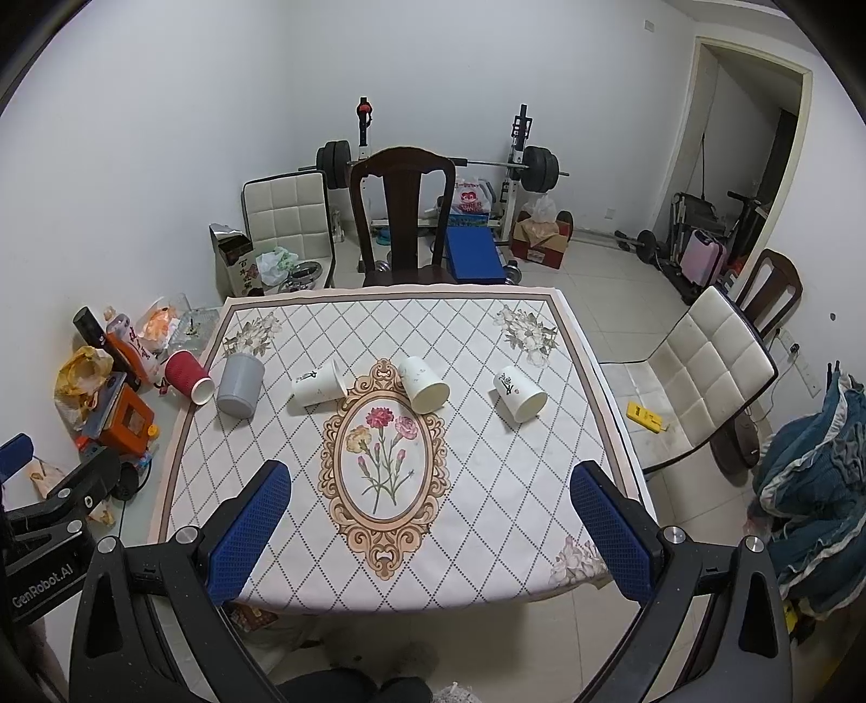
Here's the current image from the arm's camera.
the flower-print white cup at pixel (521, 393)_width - 6.1 centimeters
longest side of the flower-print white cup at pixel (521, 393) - 10.1 centimeters
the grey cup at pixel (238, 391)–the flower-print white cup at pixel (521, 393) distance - 49.0 centimeters
